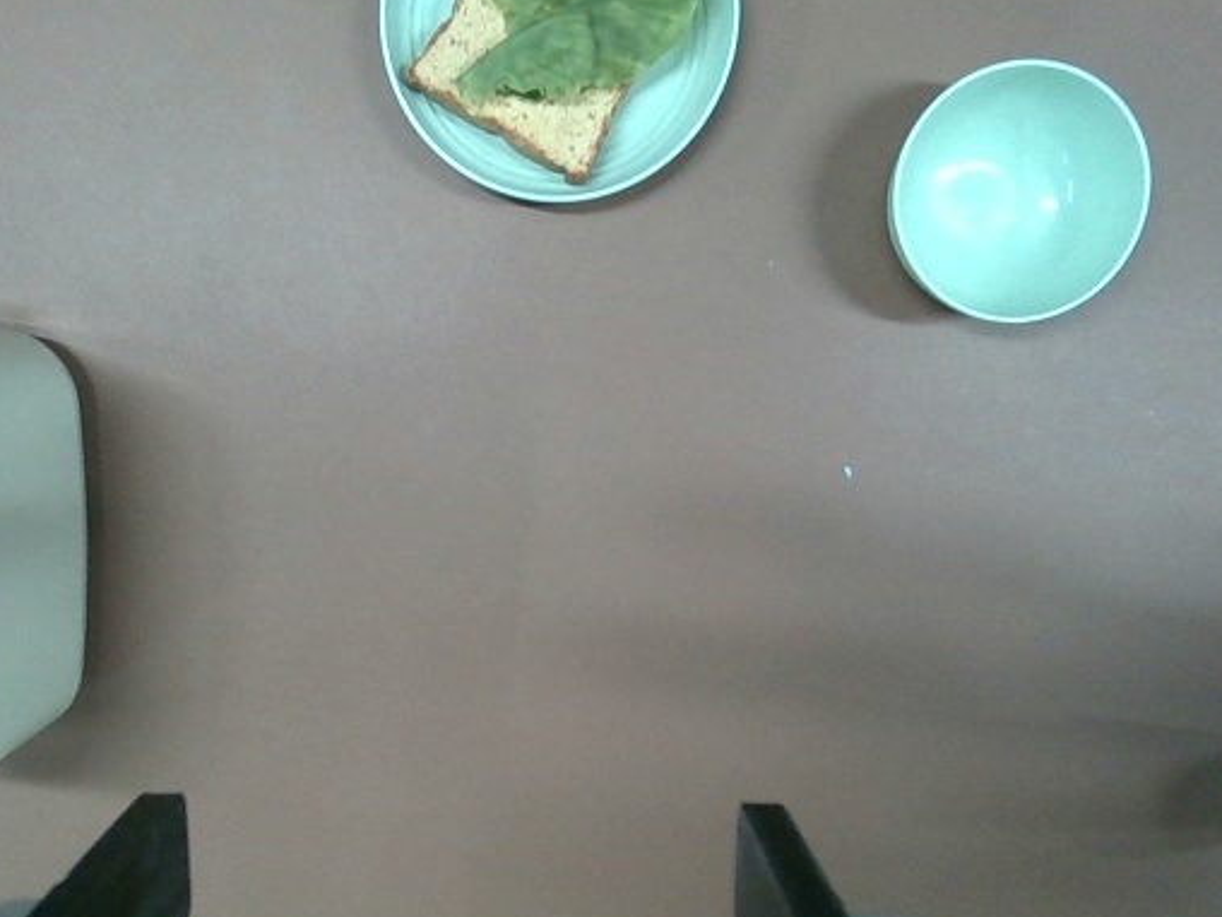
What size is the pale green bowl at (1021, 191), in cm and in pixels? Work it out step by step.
Actual size ≈ 13.1 cm
Edges: (903, 151), (1141, 230)
Apparent size = √((1141 - 903)² + (230 - 151)²) = 251 px
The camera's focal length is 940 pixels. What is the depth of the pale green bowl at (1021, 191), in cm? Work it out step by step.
Depth = focal length × actual size / apparent size = 940 × 13.1 / 251 = 49.1 cm
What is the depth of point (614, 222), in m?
0.55
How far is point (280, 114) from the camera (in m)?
0.55
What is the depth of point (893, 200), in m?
0.50
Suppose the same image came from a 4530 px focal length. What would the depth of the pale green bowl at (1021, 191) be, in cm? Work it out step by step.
Depth = focal length × actual size / apparent size = 4530 × 13.1 / 251 = 236.4 cm
